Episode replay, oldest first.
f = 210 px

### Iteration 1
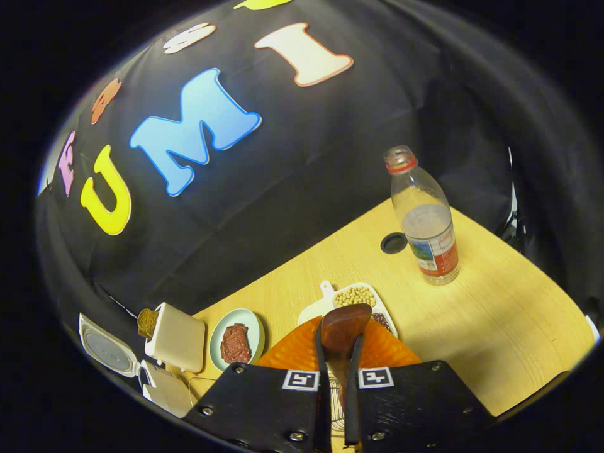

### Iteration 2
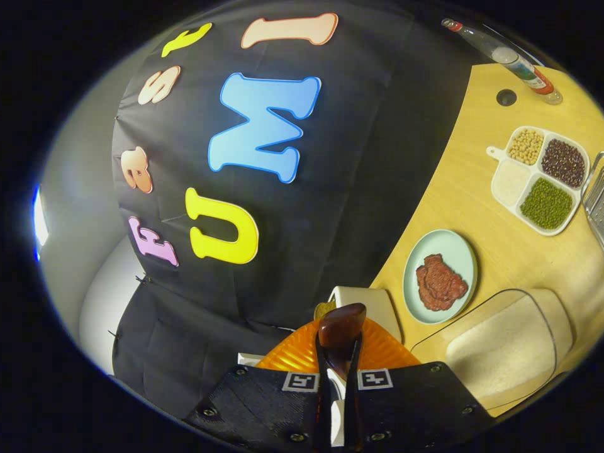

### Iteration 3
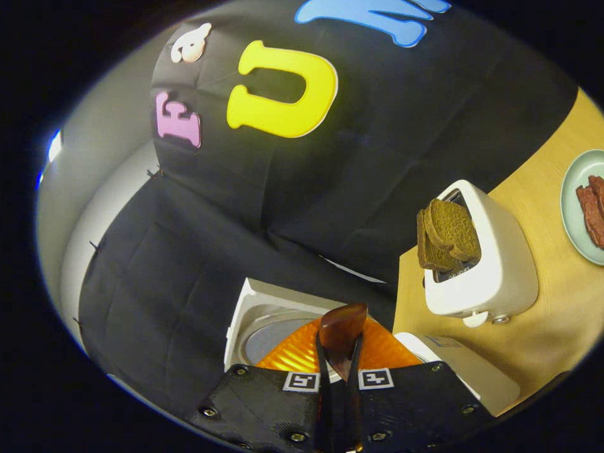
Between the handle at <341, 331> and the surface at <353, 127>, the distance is 18.9 inches.
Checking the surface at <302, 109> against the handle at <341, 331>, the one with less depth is the handle at <341, 331>.
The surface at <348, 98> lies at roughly 14.6 inches from the camera.
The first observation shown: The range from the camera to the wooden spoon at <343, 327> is 3.4 inches.
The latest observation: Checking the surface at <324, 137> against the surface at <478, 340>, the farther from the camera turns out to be the surface at <324, 137>.
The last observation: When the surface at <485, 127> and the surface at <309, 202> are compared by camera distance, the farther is the surface at <309, 202>.
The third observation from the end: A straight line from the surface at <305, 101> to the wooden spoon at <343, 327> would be 21.9 inches long.
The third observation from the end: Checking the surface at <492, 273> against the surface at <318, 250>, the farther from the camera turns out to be the surface at <318, 250>.
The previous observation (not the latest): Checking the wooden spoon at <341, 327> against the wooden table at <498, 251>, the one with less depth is the wooden spoon.
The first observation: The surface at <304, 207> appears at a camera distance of 22.9 inches.
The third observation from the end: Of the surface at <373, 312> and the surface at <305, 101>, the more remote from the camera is the surface at <305, 101>.
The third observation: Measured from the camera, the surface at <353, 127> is 16.7 inches away.
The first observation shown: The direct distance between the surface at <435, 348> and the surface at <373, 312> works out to 4.5 inches.
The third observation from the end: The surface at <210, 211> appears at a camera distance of 22.2 inches.
